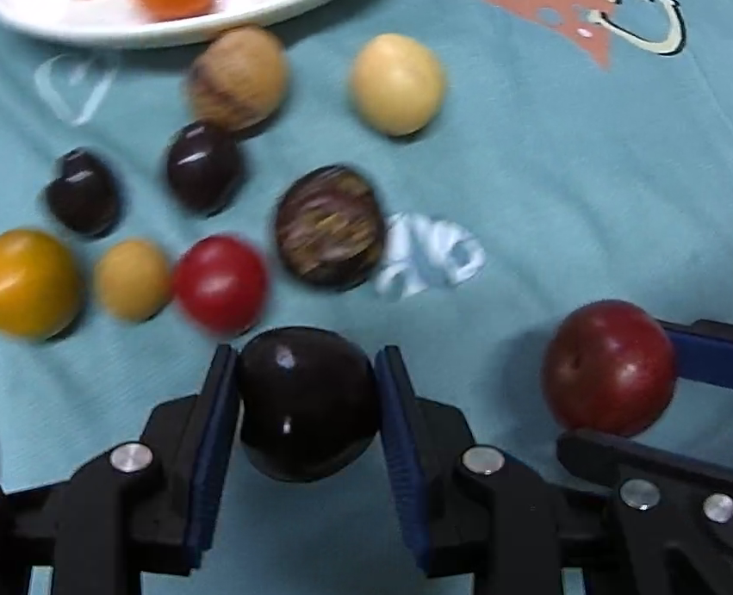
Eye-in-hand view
Which is the far one, pixel x=500, y=192 or pixel x=310, y=192? Reply in plain English.
Answer: Pixel x=500, y=192 sits farther back.
Measure pixel x=164, y=368 to pixel x=426, y=410, straight line. Reply in plain English.
Answer: About 101 mm.
What's the distance from my viewpoint to pixel x=143, y=387? Reply in plain English.
Answer: Roughly 164 mm from the viewpoint.
Determine whether pixel x=426, y=410 or pixel x=85, y=450 is closer to the camera. Reply in plain English.
Answer: Pixel x=426, y=410, I think.
